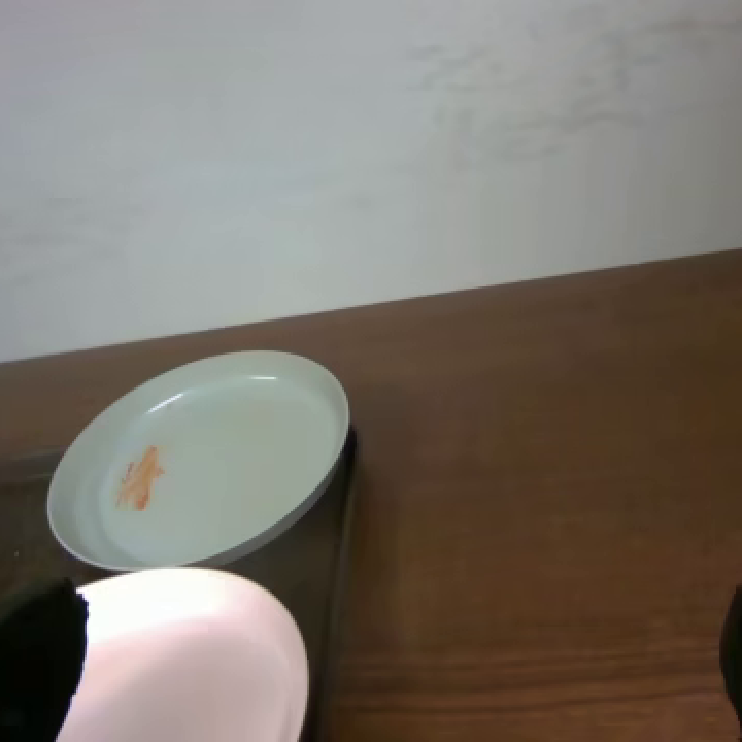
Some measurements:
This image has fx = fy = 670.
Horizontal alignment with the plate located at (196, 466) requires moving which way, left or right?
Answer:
Left
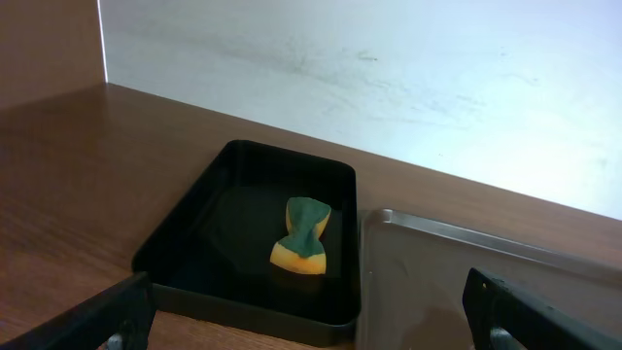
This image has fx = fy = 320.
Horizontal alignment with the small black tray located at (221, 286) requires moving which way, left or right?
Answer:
Left
